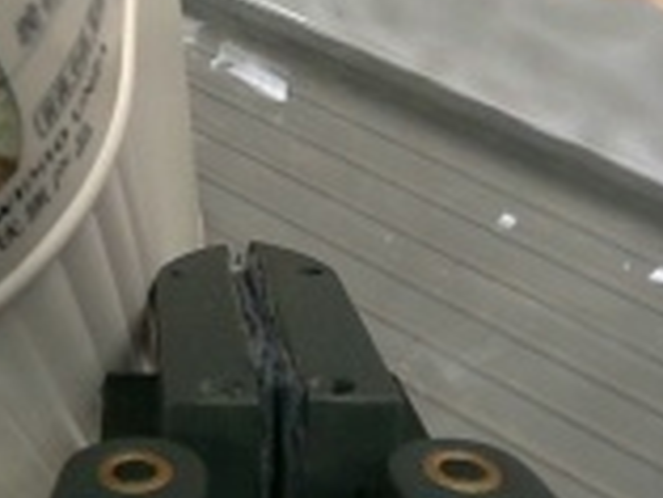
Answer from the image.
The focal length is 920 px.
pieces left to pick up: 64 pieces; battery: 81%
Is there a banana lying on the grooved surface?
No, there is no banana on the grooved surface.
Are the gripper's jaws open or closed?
The gripper's jaws are closed, or very nearly so.
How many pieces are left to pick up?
There are 64 pieces left to pick up.
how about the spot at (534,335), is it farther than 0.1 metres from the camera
Yes
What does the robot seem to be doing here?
The gripper is hovering beside a pale printed container over a grooved surface with small white bits on it, but the exact task isn't clear.
